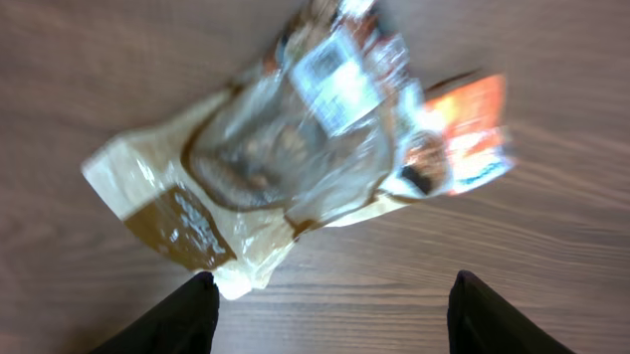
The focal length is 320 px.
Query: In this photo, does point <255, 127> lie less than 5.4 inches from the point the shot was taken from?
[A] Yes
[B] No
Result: B
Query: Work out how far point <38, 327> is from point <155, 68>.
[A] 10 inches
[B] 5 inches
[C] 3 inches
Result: A
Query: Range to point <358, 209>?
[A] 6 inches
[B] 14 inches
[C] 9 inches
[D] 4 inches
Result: C
